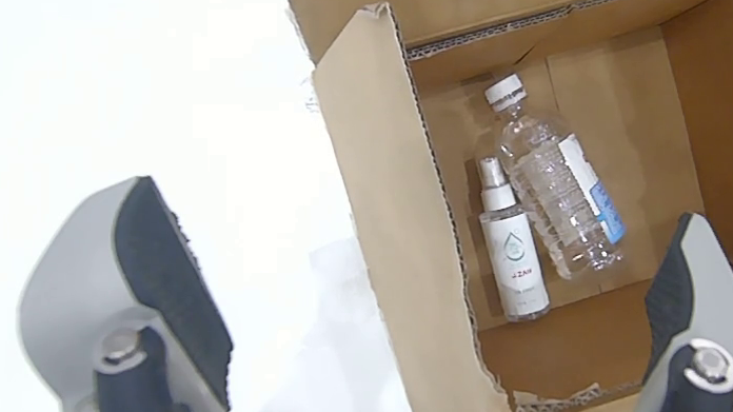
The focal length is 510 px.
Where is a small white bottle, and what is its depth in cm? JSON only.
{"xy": [503, 221], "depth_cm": 41.4}
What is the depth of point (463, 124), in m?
0.438
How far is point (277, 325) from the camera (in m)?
0.447
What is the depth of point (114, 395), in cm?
7.4
